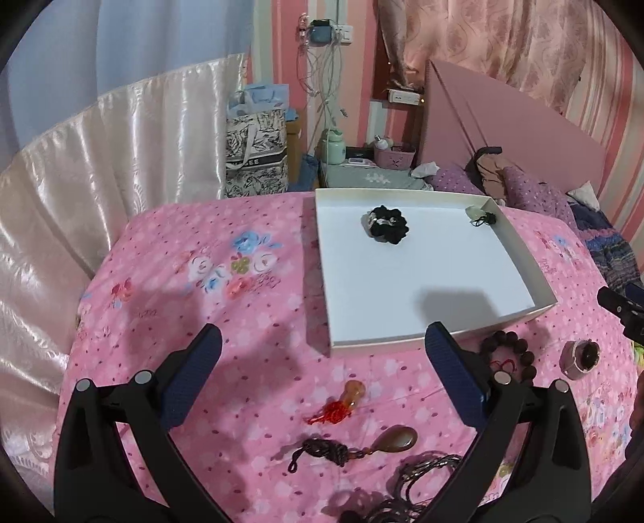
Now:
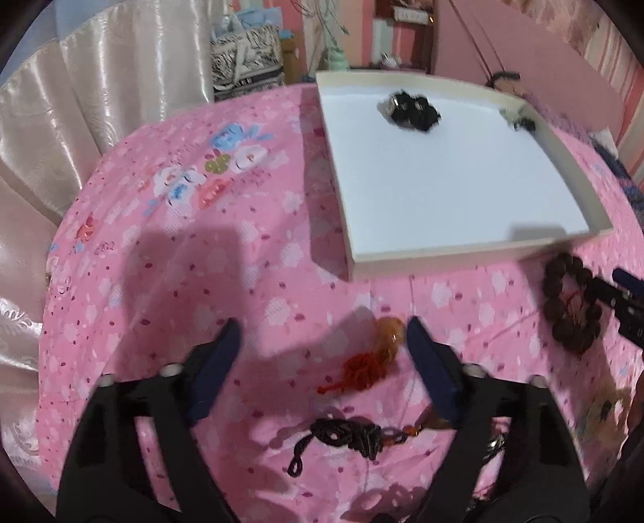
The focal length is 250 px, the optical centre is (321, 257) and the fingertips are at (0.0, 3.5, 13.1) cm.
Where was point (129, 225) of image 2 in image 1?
[169, 299]
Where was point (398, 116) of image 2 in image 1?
[375, 231]
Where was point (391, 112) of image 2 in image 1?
[370, 226]
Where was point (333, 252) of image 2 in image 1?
[320, 338]
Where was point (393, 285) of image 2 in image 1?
[358, 361]
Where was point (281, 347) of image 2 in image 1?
[285, 396]
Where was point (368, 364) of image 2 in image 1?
[339, 408]
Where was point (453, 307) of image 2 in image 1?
[399, 375]
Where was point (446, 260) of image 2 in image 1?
[396, 345]
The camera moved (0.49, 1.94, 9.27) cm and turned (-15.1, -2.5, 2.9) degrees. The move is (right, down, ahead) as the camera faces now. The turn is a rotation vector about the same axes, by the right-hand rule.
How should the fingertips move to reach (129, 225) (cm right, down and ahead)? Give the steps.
Same point in image 1: (169, 299)
Lens distortion: too large to triangulate
Depth: about 17.3 cm
Right of the camera: about -17.2 cm
Down from the camera: about -2.9 cm
Offset = (right, down, depth) - fingertips = (-17.2, -2.9, 17.3) - (0.0, 3.5, 13.1) = (-17.2, -6.4, 4.2) cm
If I closed now, would that point be between the fingertips? no
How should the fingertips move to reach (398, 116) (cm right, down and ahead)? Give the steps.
Same point in image 1: (375, 231)
Lens distortion: too large to triangulate
Depth: about 21.9 cm
Right of the camera: about 7.9 cm
Down from the camera: about -14.5 cm
Offset = (right, down, depth) - fingertips = (7.9, -14.5, 21.9) - (0.0, 3.5, 13.1) = (7.9, -18.0, 8.8) cm
If I closed now, would that point be between the fingertips? no
